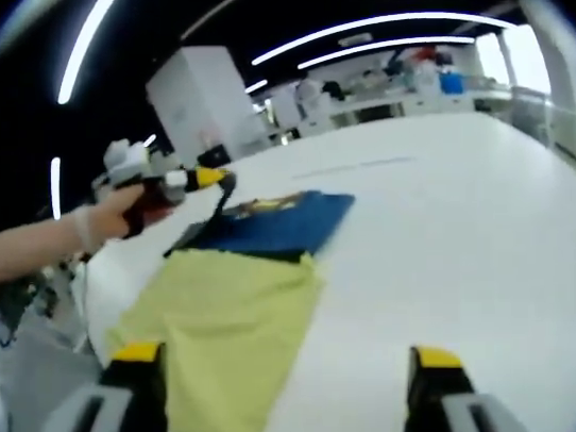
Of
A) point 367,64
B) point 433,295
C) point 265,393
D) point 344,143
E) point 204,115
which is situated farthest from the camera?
point 367,64

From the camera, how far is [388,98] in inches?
78.44

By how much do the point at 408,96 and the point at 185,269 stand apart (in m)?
2.396

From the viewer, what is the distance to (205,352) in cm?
18.0

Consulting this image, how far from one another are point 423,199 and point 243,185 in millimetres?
546

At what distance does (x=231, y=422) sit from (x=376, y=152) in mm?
584

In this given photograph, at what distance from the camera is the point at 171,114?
2689 mm

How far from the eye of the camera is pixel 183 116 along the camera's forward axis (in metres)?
2.660

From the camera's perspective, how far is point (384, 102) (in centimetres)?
205.5

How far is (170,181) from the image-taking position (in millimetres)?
290

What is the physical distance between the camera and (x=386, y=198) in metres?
0.314

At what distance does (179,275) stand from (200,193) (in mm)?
669

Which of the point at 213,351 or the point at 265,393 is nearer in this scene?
the point at 265,393

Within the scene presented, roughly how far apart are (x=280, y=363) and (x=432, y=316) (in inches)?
5.06

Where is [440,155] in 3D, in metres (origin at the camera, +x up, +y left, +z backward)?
(0.136, -0.319, -0.379)

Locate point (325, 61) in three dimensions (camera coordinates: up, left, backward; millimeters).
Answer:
(4484, -1082, -5221)

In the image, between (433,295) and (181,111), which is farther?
(181,111)

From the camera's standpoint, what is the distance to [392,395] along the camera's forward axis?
97 millimetres

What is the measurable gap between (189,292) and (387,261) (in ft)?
0.866

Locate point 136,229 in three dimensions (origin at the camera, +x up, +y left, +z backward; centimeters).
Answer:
(-1.4, 22.8, -28.0)

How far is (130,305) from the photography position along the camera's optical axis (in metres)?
0.325

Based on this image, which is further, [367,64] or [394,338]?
[367,64]

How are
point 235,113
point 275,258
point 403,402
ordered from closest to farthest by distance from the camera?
point 403,402 < point 275,258 < point 235,113
